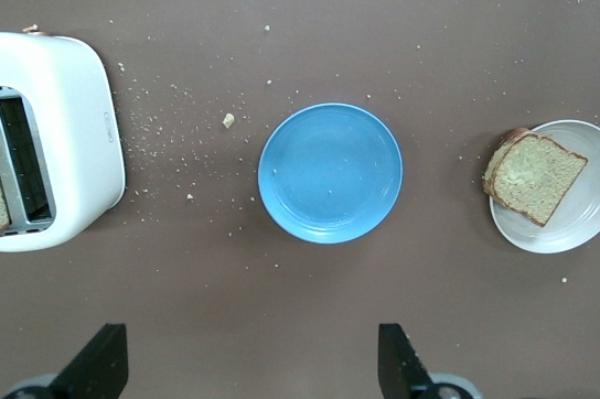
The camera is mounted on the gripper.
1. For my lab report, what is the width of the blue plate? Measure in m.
~0.197 m
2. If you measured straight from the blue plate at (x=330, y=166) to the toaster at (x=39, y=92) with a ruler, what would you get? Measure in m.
~0.362 m
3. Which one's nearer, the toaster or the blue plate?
the toaster
